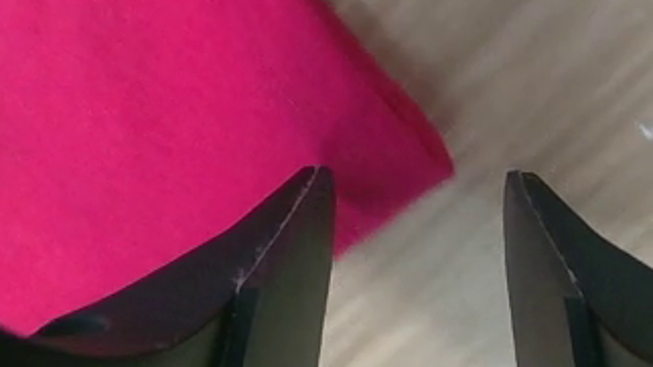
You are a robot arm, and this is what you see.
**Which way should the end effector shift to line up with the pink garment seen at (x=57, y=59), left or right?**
Left

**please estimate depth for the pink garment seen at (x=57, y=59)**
0.182 meters

